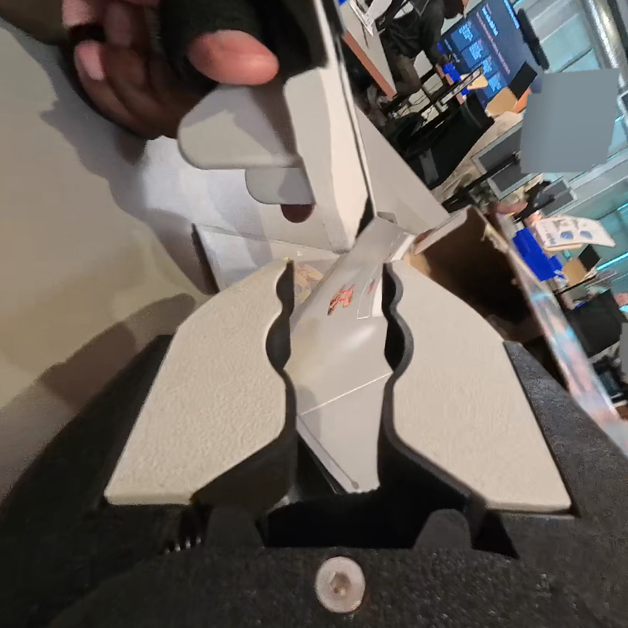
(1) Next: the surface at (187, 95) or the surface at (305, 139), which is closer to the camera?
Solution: Out of the surface at (187, 95) and the surface at (305, 139), closest to the camera is the surface at (305, 139).
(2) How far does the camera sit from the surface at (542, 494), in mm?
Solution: The surface at (542, 494) has a depth from the camera of 64 mm.
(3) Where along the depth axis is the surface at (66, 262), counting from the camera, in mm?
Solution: The depth of the surface at (66, 262) is 147 mm.
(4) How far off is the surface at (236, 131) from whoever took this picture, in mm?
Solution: The depth of the surface at (236, 131) is 139 mm.
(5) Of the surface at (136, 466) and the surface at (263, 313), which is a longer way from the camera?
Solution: Between the surface at (136, 466) and the surface at (263, 313), the greater distance from the camera belongs to the surface at (263, 313).
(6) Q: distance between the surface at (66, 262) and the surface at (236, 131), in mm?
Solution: From the surface at (66, 262) to the surface at (236, 131) it is 73 mm.
